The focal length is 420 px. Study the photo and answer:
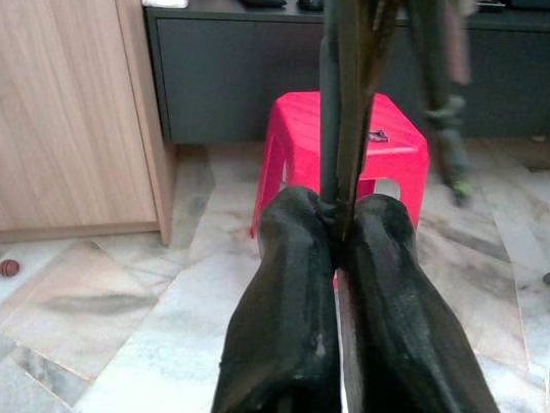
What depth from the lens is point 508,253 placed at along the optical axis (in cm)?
117.0

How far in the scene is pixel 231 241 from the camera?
1164 mm

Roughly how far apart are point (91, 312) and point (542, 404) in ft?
3.283

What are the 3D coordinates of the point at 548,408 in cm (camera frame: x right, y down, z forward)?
(56.8, 42.0, 83.7)

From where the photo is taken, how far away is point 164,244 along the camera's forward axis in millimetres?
1138

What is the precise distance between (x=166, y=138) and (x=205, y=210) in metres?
0.248

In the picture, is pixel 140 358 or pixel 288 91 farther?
pixel 288 91

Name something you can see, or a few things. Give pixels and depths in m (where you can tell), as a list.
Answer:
- stool (311, 142)
- keys (377, 137): 0.777 m

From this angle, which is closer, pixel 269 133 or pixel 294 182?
pixel 294 182

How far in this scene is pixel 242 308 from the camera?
7.0 centimetres

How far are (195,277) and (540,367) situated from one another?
2.729 feet

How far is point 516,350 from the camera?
0.933 metres

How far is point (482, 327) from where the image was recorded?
3.215 ft

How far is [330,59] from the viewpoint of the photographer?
6.8 centimetres

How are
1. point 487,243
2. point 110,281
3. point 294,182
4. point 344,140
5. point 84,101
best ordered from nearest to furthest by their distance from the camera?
point 344,140
point 294,182
point 84,101
point 110,281
point 487,243

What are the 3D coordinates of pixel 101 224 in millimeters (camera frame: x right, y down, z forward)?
(-435, 45, 1073)

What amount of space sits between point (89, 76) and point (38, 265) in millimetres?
523

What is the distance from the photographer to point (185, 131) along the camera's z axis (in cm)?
111.7
